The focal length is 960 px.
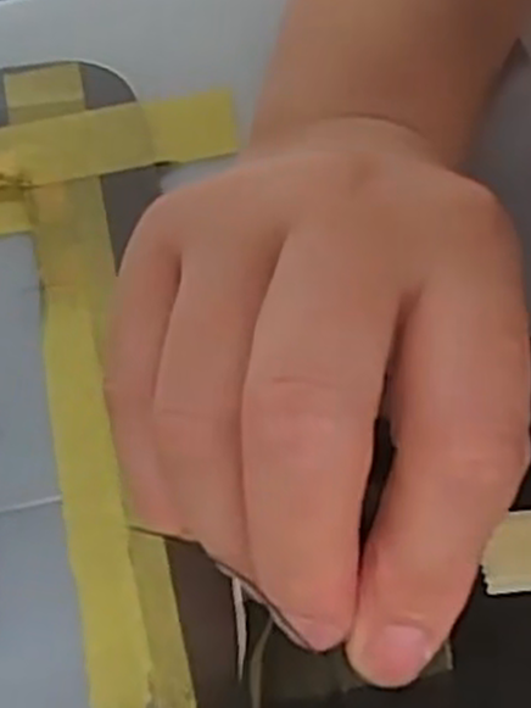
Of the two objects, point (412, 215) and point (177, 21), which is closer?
point (412, 215)

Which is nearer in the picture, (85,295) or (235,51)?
(85,295)

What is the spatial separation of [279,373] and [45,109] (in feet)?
0.635

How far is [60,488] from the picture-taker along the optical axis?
0.252m

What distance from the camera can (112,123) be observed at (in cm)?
29.3

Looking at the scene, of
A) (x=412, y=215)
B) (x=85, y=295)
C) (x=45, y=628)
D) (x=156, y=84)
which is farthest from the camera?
(x=156, y=84)

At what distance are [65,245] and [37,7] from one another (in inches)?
3.79

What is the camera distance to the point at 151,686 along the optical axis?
23.4 centimetres

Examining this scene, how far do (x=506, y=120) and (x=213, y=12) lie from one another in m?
0.102

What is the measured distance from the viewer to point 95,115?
0.965 feet

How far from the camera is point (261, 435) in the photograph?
0.132 meters

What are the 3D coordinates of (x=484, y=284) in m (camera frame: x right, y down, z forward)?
(0.033, -0.011, 0.152)

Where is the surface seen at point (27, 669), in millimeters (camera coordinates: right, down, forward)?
(-57, 75, 236)

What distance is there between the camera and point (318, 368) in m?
0.133

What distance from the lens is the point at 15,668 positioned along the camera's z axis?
235 mm

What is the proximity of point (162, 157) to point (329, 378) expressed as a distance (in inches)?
6.85

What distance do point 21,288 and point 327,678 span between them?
5.91 inches

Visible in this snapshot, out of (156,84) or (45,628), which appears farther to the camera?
(156,84)

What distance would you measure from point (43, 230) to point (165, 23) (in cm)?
9.0

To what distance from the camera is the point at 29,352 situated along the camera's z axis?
0.868ft

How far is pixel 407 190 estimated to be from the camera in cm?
15.9

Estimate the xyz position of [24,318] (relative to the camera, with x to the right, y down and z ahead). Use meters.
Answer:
(-0.068, -0.010, 0.268)

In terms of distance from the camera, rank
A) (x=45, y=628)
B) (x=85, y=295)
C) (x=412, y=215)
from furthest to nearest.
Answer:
(x=85, y=295)
(x=45, y=628)
(x=412, y=215)
